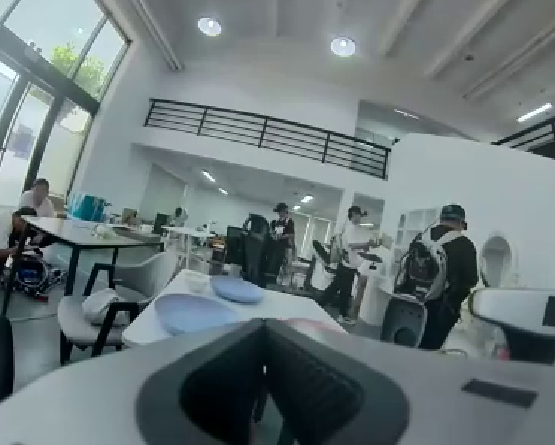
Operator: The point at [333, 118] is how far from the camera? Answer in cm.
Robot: It's 510 cm away.
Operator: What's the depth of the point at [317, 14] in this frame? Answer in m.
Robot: It's about 4.00 m away.
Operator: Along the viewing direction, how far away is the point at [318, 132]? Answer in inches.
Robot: Around 200 in.
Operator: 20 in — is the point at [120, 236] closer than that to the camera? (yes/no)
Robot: no
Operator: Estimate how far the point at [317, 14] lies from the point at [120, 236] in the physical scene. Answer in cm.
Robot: Estimated: 595 cm.
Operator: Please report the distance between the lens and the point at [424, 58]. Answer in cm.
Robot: It's about 456 cm away.
